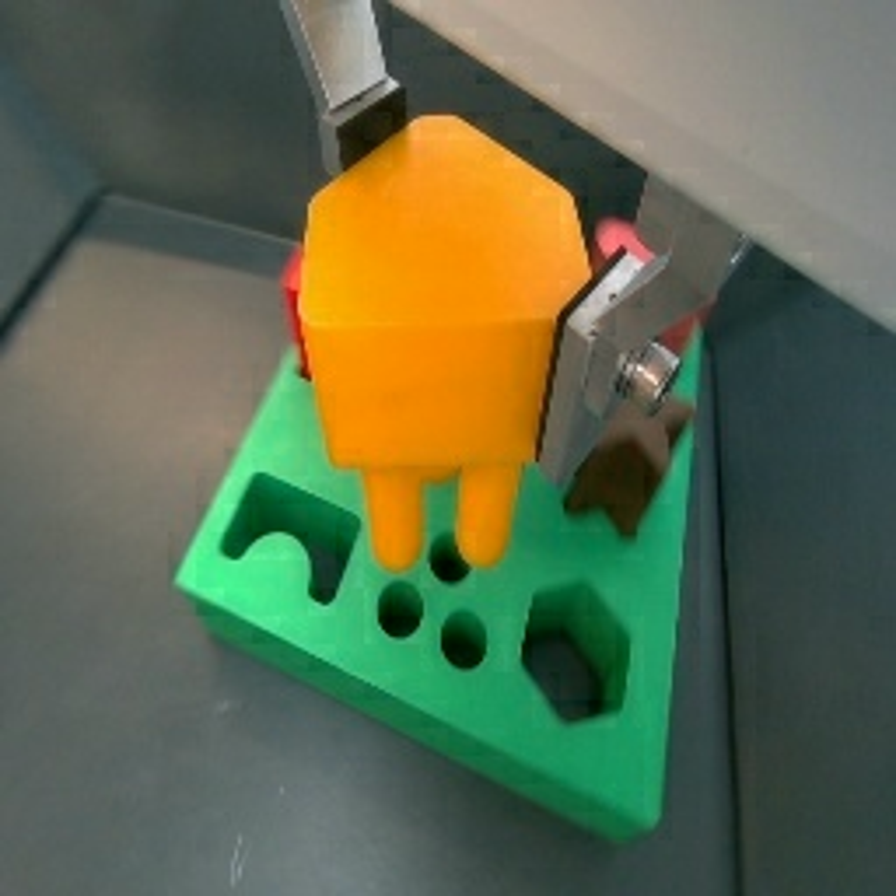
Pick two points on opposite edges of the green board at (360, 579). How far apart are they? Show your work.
True size ≈ 23.2 cm
Edges: (191, 547), (672, 640)
Size in pixels = √((672 − 191)² + (640 − 547)²) = 490 px
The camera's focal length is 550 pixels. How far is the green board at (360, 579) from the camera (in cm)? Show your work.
Distance from the camera = focal length × true size / size in pixels = 550 × 23.2 / 490 = 26.0 cm
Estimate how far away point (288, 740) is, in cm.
27.6
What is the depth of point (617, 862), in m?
0.259
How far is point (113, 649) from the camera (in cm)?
29.2
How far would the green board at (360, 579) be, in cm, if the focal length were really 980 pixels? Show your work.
Distance from the camera = focal length × true size / size in pixels = 980 × 23.2 / 490 = 46.4 cm
